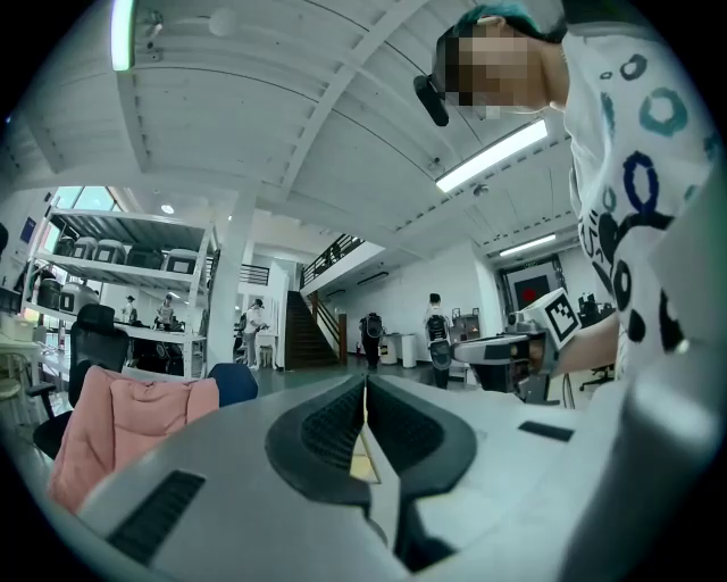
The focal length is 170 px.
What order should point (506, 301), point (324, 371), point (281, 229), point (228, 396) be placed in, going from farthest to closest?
point (281, 229) > point (506, 301) > point (324, 371) > point (228, 396)

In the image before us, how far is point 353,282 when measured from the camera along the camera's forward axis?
543.1 centimetres

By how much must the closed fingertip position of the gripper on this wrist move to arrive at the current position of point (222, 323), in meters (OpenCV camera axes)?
(-1.309, 0.238, 1.200)

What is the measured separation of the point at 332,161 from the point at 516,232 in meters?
3.870

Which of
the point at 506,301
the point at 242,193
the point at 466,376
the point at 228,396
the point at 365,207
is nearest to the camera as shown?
the point at 228,396

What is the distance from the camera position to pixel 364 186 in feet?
6.764

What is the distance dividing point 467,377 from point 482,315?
1188mm

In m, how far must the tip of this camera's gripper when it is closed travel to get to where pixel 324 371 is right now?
3.681

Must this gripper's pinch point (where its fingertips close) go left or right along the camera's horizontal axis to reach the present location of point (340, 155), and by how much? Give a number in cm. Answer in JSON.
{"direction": "left", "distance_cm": 26.1}

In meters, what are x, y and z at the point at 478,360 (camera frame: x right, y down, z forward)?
(0.149, 0.090, 0.189)

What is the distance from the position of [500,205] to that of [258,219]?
24.352ft

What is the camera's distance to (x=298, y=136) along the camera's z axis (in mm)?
1291

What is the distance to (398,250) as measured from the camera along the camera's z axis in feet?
12.209

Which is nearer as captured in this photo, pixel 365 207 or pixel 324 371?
pixel 365 207

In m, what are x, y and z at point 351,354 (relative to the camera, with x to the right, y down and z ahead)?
(-0.386, 2.038, 5.417)

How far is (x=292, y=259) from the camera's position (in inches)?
295.75

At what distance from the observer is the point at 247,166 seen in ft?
5.059

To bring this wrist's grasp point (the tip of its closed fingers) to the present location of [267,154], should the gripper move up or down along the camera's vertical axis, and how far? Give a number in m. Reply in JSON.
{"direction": "up", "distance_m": 1.581}

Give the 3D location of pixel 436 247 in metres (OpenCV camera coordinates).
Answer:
(1.634, -0.996, 3.595)

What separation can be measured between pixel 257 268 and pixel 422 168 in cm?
707.6

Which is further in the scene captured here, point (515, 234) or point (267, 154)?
point (515, 234)

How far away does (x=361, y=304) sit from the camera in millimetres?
5278

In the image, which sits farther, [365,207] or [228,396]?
[365,207]

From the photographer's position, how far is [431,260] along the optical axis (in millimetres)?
3757

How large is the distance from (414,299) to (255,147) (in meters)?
3.932

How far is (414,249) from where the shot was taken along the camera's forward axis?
11.332 ft

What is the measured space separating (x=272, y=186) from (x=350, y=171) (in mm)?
1038
